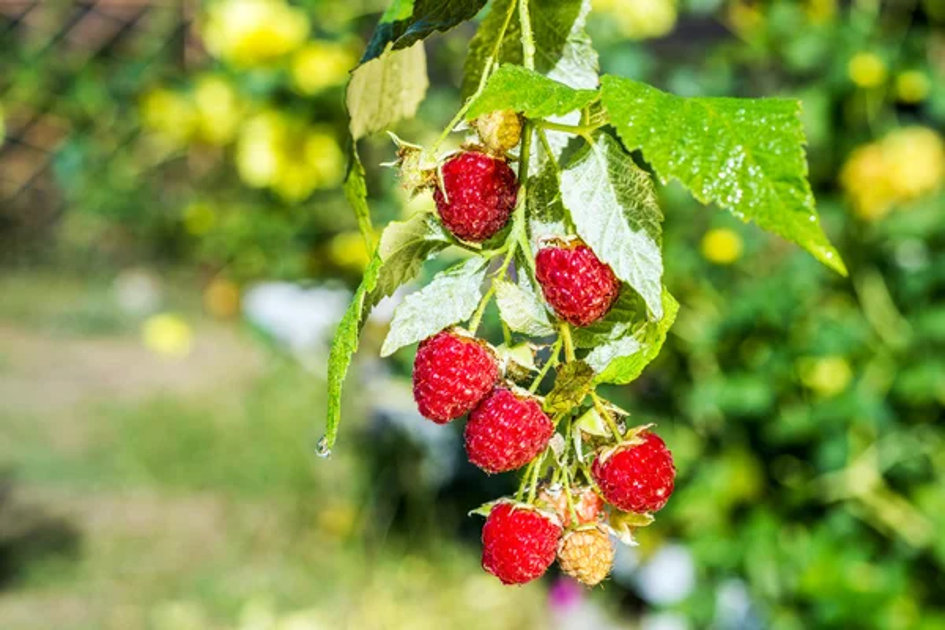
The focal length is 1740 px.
(1) check: width of the raspberry cluster near column 517, row 410 < 0.02 m? Write 1 for yes and 0 for no.
Solution: 0
(2) how far away is the ripe raspberry near column 452, row 375 from the camera in this shot
Solution: approx. 0.386 m
(3) Give me the longest visible dimension of the green leaf near column 728, row 155.
Solution: approx. 0.062 m
(4) Along whichever side is longest, how long is the raspberry cluster near column 517, row 410?
Solution: approx. 0.105 m
(5) How wide does the ripe raspberry near column 452, row 375 measure?
Solution: approx. 0.018 m
